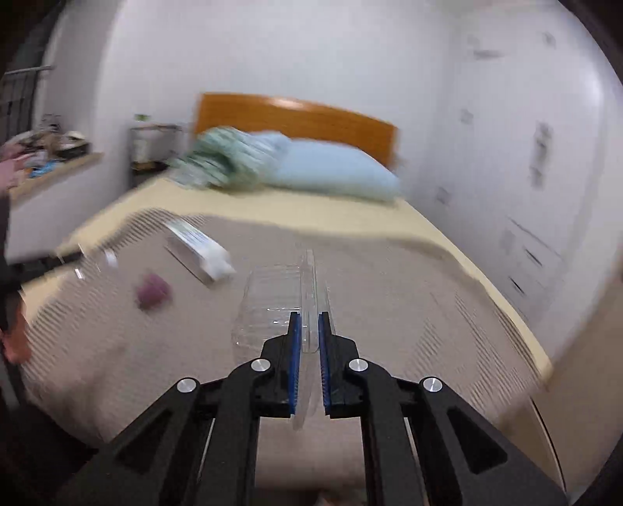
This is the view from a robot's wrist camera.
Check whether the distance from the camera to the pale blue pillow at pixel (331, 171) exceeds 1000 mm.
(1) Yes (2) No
1
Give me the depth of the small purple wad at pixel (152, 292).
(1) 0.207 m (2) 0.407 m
2
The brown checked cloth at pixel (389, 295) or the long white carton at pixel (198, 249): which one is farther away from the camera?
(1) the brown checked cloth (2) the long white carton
1
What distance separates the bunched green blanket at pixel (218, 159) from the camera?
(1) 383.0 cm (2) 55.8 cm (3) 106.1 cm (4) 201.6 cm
3
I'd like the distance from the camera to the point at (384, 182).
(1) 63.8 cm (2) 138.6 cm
2
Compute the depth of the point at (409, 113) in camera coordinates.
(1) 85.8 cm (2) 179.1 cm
2
